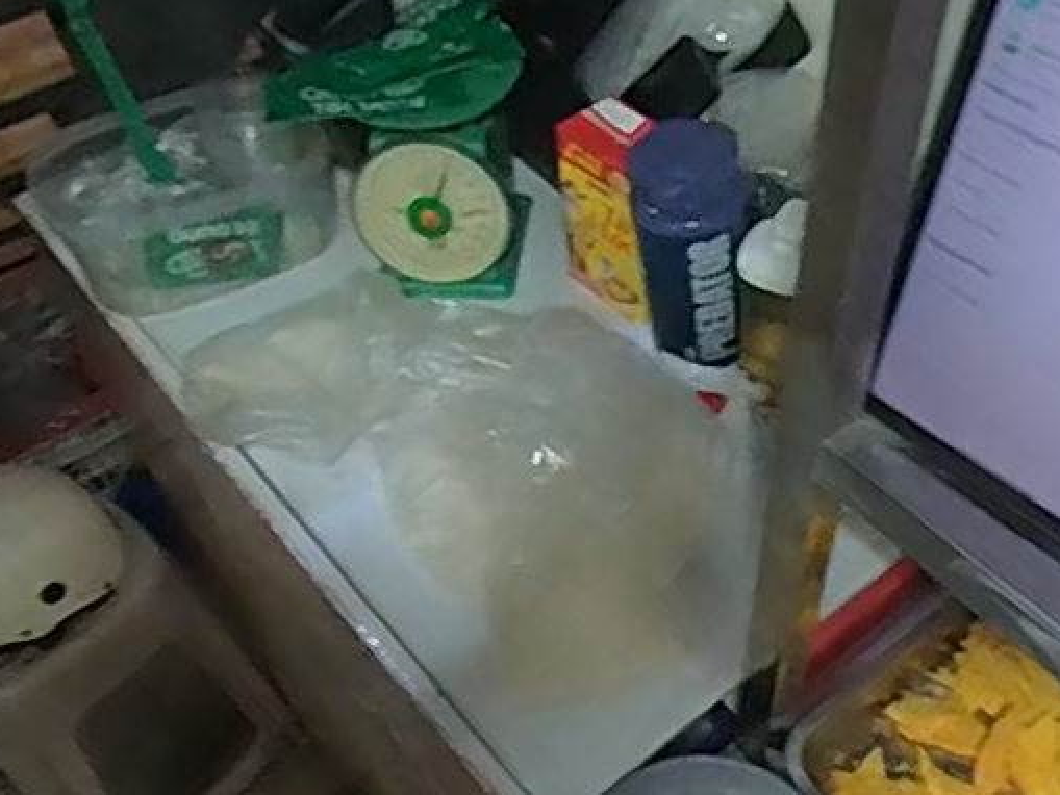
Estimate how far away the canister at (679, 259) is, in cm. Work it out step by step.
Edges: (681, 118), (708, 367)
Real span ≈ 20.1 cm
Span in pixels = √((708 - 681)² + (367 - 118)²) = 250 px
Focal length ≈ 1170 px
Depth = focal length × real span / span in pixels = 1170 × 20.1 / 250 = 94.1 cm
